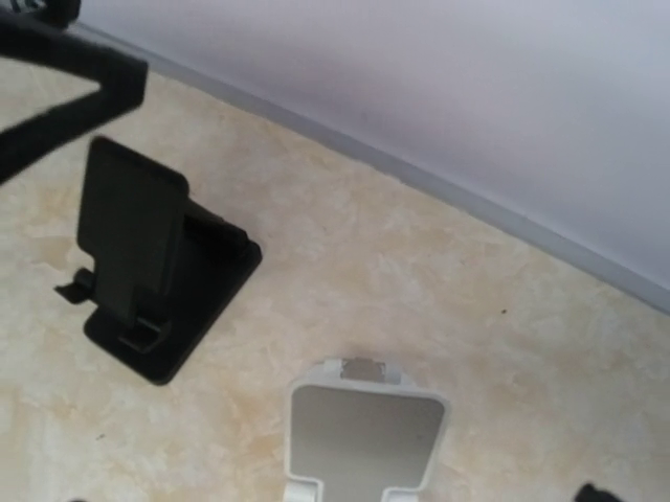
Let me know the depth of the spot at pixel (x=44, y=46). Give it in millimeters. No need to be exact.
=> 125 millimeters
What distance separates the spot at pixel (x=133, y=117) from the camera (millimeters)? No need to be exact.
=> 439 millimeters
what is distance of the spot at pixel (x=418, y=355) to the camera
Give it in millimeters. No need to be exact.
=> 325 millimeters
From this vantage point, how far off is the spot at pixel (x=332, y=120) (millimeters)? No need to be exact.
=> 452 millimeters
